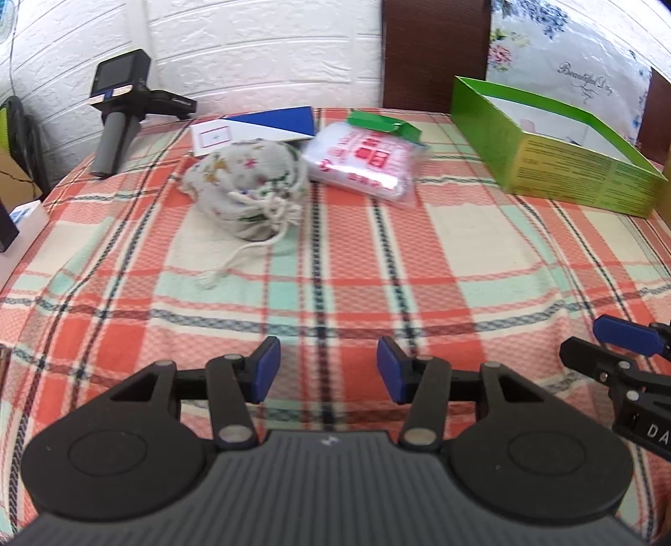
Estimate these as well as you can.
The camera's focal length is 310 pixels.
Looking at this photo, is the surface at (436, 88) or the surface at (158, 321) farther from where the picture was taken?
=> surface at (436, 88)
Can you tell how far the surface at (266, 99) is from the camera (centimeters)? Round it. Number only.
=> 44
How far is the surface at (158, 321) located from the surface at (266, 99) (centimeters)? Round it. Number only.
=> 41
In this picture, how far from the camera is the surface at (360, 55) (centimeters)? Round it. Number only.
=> 39
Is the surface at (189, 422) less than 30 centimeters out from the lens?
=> yes
